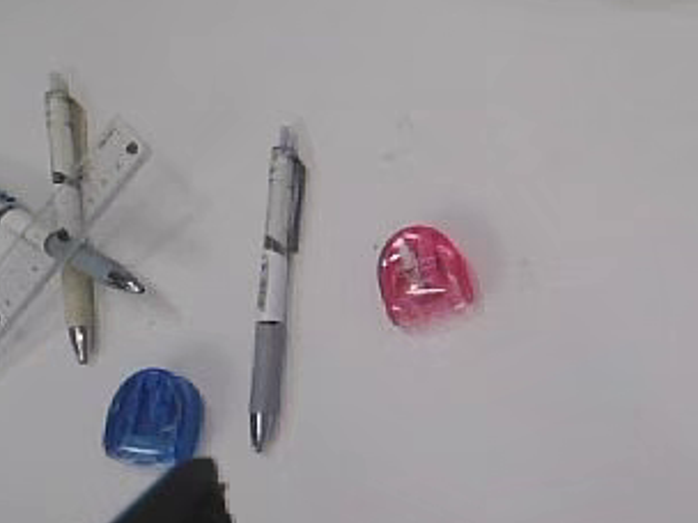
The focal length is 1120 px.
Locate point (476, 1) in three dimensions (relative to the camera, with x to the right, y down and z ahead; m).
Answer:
(0.060, -0.123, 0.527)

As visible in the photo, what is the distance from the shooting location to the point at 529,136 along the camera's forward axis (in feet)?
1.633

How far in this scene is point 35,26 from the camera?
0.598 metres

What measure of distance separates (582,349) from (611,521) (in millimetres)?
71

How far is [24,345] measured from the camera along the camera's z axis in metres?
0.541

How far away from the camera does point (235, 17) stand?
22.23 inches

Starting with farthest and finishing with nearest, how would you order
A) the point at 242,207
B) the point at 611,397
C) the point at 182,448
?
the point at 242,207 → the point at 182,448 → the point at 611,397

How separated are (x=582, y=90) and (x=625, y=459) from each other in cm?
16.6

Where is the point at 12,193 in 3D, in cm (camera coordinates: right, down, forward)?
(-16.0, -3.3, 57.0)

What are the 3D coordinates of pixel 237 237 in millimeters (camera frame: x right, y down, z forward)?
(-50, -11, 526)

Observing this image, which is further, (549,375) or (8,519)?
(8,519)

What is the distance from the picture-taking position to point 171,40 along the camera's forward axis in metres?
0.571

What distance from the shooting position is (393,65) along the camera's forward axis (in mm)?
530

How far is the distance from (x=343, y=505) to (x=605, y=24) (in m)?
0.243

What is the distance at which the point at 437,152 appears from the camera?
0.509m

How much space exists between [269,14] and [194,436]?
0.208 meters

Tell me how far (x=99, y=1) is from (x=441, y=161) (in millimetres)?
206

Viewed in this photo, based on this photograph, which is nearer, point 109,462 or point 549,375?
point 549,375

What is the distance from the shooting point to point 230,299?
20.35 inches

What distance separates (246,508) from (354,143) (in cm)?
16.9

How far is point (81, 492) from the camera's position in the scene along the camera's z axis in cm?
51.0

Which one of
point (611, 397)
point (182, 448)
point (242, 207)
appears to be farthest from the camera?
point (242, 207)
